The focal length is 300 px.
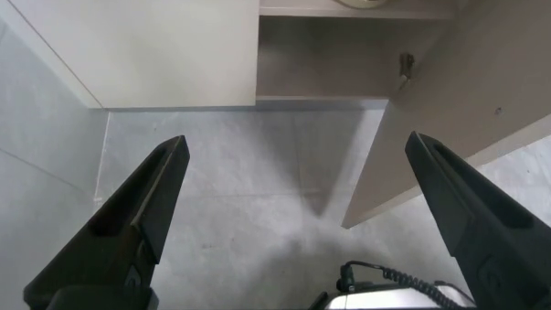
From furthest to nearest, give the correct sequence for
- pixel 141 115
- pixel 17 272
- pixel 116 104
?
pixel 141 115
pixel 116 104
pixel 17 272

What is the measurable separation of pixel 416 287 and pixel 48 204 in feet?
2.397

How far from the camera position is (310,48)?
2.857 feet

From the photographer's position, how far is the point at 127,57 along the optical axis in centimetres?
59.8

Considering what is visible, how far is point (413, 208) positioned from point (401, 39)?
46.1 centimetres

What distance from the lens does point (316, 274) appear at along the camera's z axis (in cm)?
74.3

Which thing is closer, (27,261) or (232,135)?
(27,261)

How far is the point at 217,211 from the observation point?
0.788 m

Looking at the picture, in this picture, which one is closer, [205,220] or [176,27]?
[176,27]

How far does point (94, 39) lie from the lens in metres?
0.550

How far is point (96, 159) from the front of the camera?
2.554 feet

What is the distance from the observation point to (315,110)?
0.946 m

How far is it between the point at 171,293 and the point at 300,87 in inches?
24.18

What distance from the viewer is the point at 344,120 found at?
0.947 m

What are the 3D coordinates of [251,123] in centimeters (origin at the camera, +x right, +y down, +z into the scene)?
(-7.3, -9.4, 90.5)

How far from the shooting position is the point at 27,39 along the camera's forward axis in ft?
1.762

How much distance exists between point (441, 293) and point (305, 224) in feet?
1.140

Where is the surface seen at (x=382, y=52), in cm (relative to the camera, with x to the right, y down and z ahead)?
(31.2, -29.9, 87.0)

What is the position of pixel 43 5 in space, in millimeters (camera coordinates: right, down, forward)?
(-376, -241, 480)

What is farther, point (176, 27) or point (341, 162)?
point (341, 162)

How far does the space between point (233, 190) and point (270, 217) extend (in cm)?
12.5

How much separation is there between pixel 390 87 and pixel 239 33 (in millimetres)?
457

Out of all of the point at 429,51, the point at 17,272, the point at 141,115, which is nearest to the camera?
the point at 17,272
